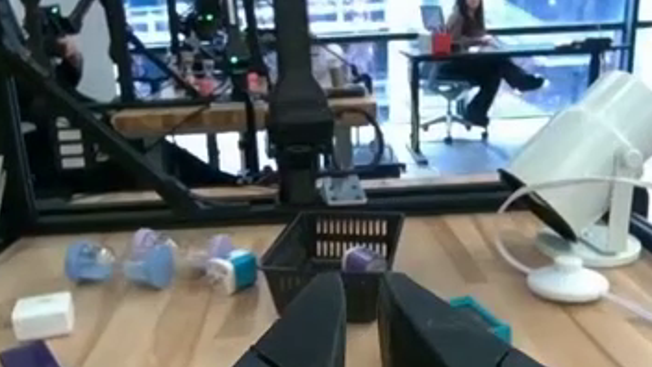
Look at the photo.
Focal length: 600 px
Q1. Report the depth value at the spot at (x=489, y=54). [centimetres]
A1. 389.2

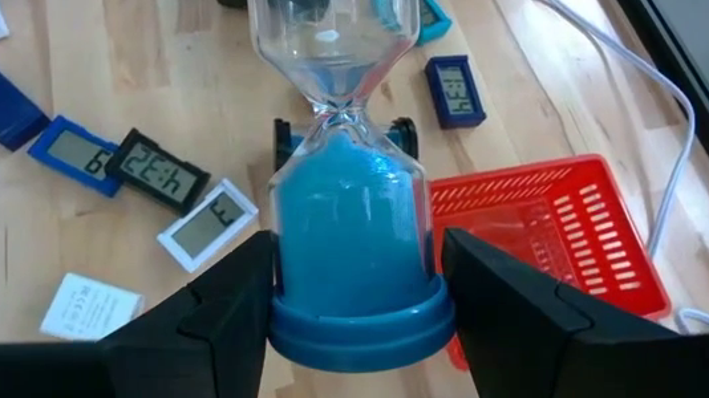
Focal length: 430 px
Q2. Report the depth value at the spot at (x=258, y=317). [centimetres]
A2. 8.4

